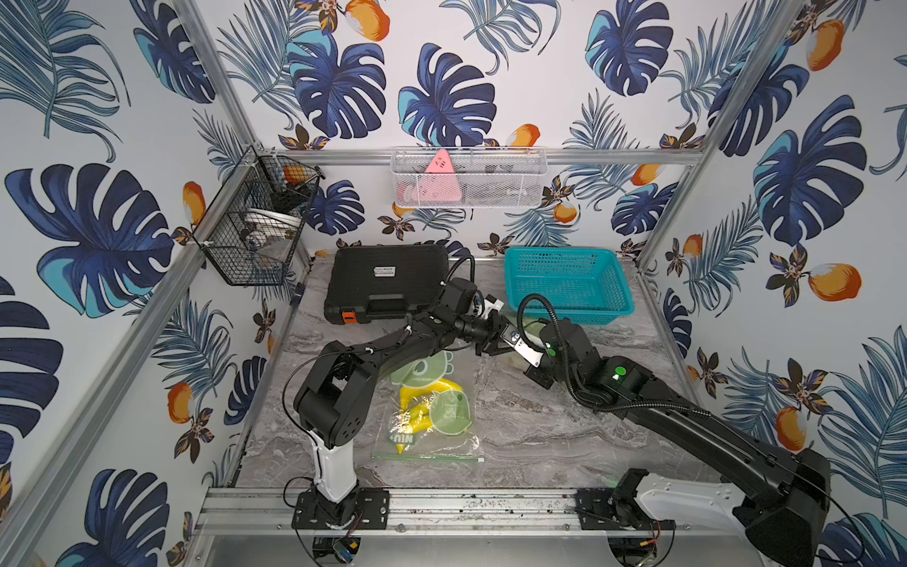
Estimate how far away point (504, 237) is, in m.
1.23
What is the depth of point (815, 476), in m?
0.40
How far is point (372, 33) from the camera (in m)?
0.74
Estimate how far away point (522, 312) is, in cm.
60.3
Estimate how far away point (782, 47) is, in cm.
73.8
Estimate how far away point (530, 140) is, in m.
0.93
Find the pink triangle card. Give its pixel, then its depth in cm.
(439, 183), 92.9 cm
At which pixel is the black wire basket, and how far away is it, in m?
(251, 232), 0.852 m
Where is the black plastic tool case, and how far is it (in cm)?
(375, 282), 108.8 cm
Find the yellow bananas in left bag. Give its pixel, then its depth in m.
(415, 414), 0.873 m
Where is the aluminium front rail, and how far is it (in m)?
(453, 511), 0.771 m
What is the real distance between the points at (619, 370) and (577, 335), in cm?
7.9
